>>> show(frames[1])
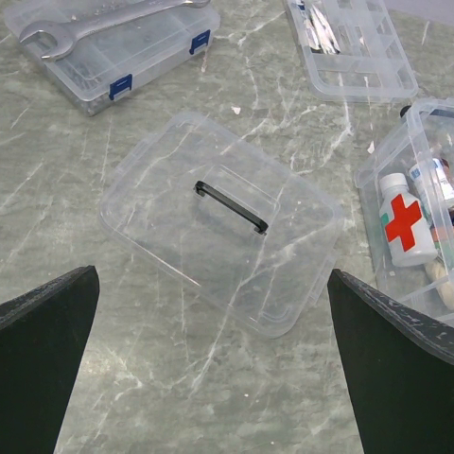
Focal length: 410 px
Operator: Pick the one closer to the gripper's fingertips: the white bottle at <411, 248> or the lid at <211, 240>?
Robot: the lid
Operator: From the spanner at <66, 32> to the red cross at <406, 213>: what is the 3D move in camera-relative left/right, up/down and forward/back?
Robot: right: 0.345 m / down: 0.183 m / forward: 0.005 m
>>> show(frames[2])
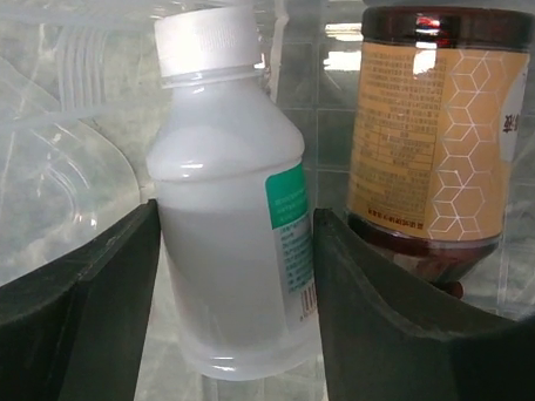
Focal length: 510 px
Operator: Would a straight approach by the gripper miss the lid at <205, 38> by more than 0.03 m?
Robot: yes
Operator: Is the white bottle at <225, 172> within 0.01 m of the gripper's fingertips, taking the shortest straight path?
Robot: no
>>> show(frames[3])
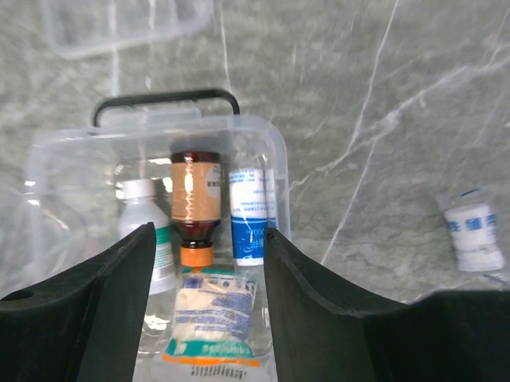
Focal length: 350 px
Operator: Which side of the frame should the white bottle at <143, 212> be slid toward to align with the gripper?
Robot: right
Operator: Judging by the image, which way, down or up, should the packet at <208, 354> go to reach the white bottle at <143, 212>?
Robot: up
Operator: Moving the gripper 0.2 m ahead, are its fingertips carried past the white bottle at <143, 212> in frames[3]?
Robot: yes
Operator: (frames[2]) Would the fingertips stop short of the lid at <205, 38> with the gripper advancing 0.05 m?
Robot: no
